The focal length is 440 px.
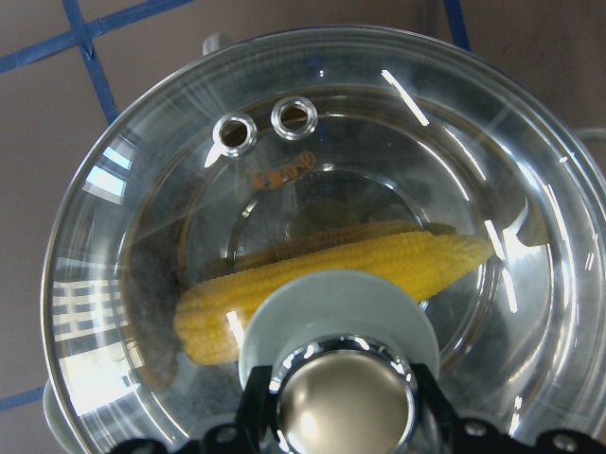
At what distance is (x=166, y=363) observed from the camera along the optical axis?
0.224m

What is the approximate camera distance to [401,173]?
0.252m

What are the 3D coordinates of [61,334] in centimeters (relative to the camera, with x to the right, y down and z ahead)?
(-10.6, 4.7, 18.6)

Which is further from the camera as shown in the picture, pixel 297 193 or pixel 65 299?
pixel 297 193

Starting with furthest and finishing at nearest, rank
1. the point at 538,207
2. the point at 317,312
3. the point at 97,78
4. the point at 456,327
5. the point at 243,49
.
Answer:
1. the point at 97,78
2. the point at 456,327
3. the point at 538,207
4. the point at 243,49
5. the point at 317,312

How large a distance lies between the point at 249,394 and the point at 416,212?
16.6 cm

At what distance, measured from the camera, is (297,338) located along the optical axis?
0.138 meters

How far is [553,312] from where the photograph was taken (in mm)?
200

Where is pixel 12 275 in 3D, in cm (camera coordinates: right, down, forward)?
(-22.4, 3.9, 32.9)

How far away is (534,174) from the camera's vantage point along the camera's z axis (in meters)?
0.180

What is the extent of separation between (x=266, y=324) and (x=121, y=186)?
0.292 ft

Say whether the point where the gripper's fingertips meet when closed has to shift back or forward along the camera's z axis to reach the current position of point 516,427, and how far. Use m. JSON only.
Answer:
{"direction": "forward", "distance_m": 0.046}

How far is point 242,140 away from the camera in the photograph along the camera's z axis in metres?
0.205

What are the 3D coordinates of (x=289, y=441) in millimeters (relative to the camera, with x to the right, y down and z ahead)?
(-6, 63, 127)

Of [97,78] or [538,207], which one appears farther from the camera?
[97,78]

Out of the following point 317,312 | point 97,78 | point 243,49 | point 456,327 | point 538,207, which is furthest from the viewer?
point 97,78

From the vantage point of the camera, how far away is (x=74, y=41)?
294 mm

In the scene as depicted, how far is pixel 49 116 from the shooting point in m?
0.305

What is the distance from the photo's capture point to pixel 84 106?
303 millimetres

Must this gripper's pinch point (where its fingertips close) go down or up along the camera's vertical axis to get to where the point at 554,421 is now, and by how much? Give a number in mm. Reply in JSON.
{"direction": "down", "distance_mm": 28}

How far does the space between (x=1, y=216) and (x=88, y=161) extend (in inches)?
8.07

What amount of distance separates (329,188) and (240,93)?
10.5 centimetres

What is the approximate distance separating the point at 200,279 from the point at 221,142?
3.60 inches

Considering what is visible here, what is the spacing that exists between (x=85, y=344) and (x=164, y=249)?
0.056 m

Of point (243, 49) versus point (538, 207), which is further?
point (538, 207)

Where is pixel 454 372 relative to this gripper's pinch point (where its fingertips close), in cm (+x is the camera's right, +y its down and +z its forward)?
(7.2, 2.5, 9.1)

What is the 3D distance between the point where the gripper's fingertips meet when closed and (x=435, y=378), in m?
0.036
